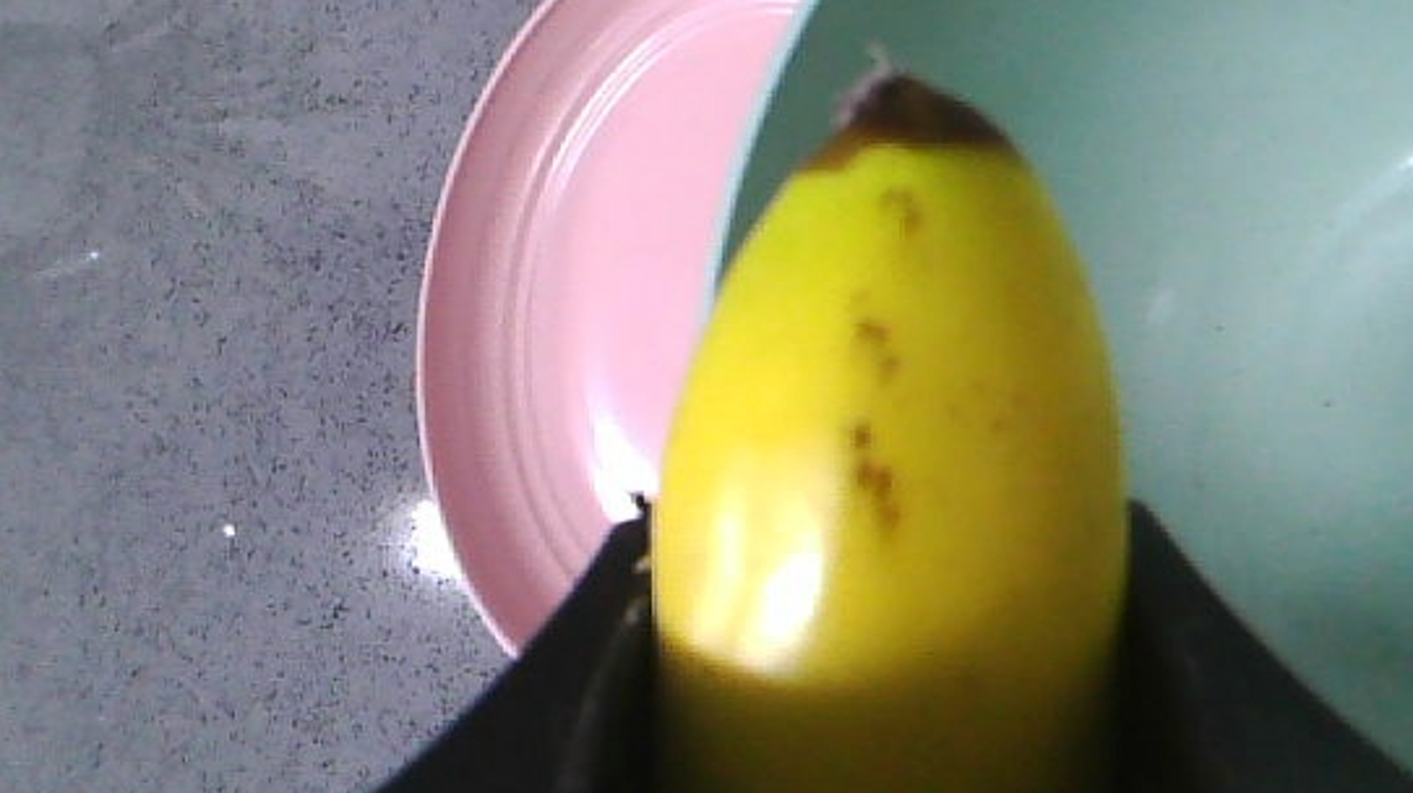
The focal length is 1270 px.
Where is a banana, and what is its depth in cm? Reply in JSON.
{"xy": [890, 530], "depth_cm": 8.7}
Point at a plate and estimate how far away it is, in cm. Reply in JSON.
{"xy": [595, 165], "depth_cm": 36.8}
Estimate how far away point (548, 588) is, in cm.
33.8
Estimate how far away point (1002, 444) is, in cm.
9.0
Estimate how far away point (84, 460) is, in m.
0.588
